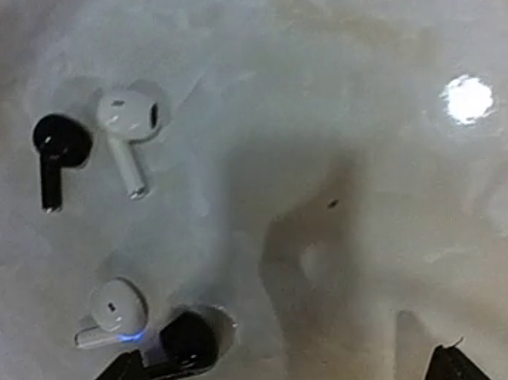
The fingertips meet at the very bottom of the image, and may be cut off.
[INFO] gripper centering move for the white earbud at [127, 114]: left: 44 millimetres and up: 31 millimetres
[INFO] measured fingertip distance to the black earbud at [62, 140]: 96 millimetres
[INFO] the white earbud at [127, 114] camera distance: 137 millimetres
